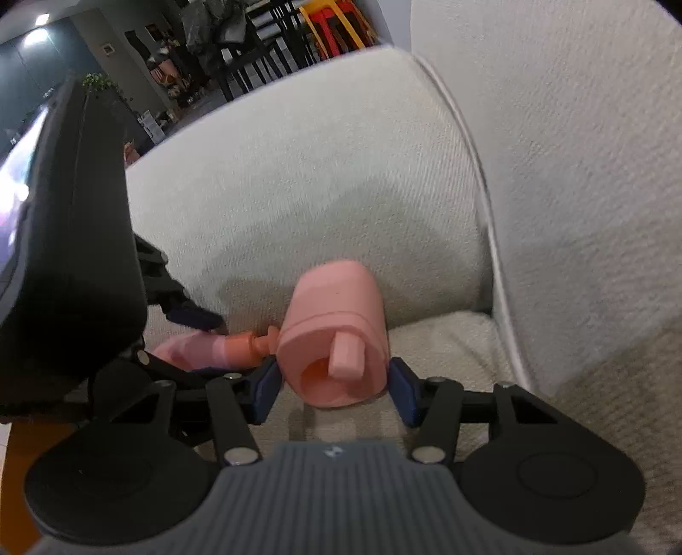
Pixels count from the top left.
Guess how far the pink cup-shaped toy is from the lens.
It's 125 mm away.

